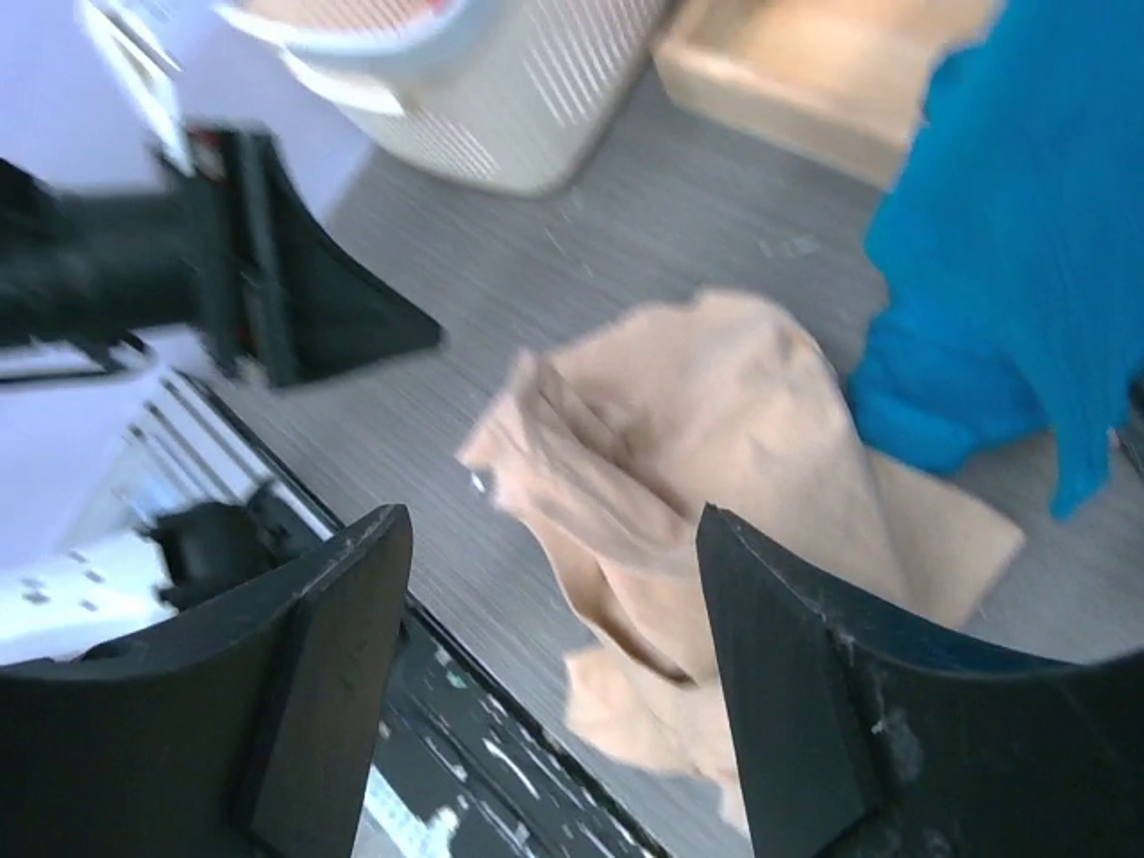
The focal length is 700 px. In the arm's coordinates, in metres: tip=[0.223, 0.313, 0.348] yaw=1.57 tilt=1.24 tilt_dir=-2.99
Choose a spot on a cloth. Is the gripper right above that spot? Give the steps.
Cloth: at (705, 401)
Going straight down, the gripper lands at: (772, 624)
Error right in the picture ≈ -0.016 m
Error up in the picture ≈ 0.122 m
Picture right, in the arm's axes = (cos(yaw), sin(yaw)) = (cos(1.57), sin(1.57)) = (0.001, 1.000)
Picture up, in the arm's axes = (-sin(yaw), cos(yaw)) = (-1.000, 0.001)
Move = error right × picture right + error up × picture up = -0.016 × (0.001, 1.000) + 0.122 × (-1.000, 0.001) = (-0.122, -0.016) m
New position = tip + move = (0.223, 0.313) + (-0.122, -0.016) = (0.101, 0.297) m
Length of the move = √((-0.122)² + (-0.016)²) = 0.123 m
Lined up (within 0.02 m)? 0.123 ≥ 0.02, so no
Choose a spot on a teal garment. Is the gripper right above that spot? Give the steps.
Teal garment: at (1007, 236)
Going straight down, the gripper lands at: (772, 624)
Error right in the picture ≈ 0.107 m
Error up in the picture ≈ 0.082 m
Picture right, in the arm's axes = (cos(yaw), sin(yaw)) = (cos(1.57), sin(1.57)) = (0.001, 1.000)
Picture up, in the arm's axes = (-sin(yaw), cos(yaw)) = (-1.000, 0.001)
Move = error right × picture right + error up × picture up = 0.107 × (0.001, 1.000) + 0.082 × (-1.000, 0.001) = (-0.082, 0.107) m
New position = tip + move = (0.223, 0.313) + (-0.082, 0.107) = (0.141, 0.420) m
Length of the move = √((-0.082)² + 0.107²) = 0.135 m
Lined up (within 0.02 m)? 0.135 ≥ 0.02, so no
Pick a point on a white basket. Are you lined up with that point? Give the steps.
White basket: at (510, 108)
Going straight down, the gripper lands at: (772, 624)
Error right in the picture ≈ -0.130 m
Error up in the picture ≈ 0.347 m
Picture right, in the arm's axes = (cos(yaw), sin(yaw)) = (cos(1.57), sin(1.57)) = (0.001, 1.000)
Picture up, in the arm's axes = (-sin(yaw), cos(yaw)) = (-1.000, 0.001)
Move = error right × picture right + error up × picture up = -0.130 × (0.001, 1.000) + 0.347 × (-1.000, 0.001) = (-0.347, -0.130) m
New position = tip + move = (0.223, 0.313) + (-0.347, -0.130) = (-0.124, 0.183) m
Length of the move = √((-0.347)² + (-0.130)²) = 0.371 m
Lined up (within 0.02 m)? 0.371 ≥ 0.02, so no
